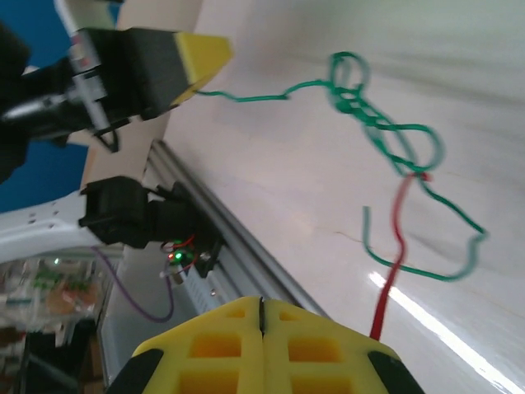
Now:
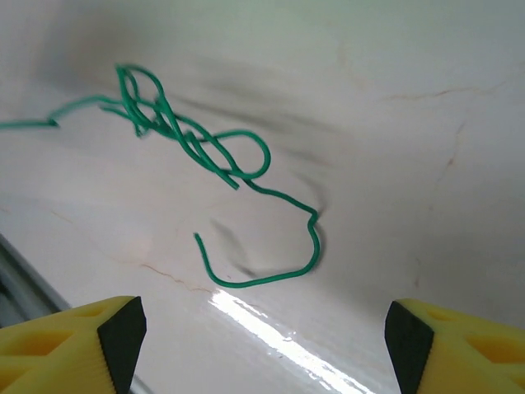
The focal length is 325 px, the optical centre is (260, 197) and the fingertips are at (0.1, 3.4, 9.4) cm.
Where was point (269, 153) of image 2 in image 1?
[444, 151]
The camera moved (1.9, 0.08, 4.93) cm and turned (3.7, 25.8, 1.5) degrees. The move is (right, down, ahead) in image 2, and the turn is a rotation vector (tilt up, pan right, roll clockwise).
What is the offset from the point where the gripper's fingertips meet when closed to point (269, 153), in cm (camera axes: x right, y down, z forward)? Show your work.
Match in image 1: (444, 151)
Lens distortion: too large to triangulate
Estimated depth ≈ 19.1 cm
Right of the camera = (x - centre x) · depth / focal length = (269 - 260) · 19.1 / 325 = 0.5 cm
Down from the camera = (y - centre y) · depth / focal length = (153 - 197) · 19.1 / 325 = -2.6 cm
Offset = (right, down, depth) - fingertips = (0.5, -2.6, 19.1) - (0.1, 3.4, 9.4) = (0.4, -6.0, 9.7) cm
Between the fingers? no
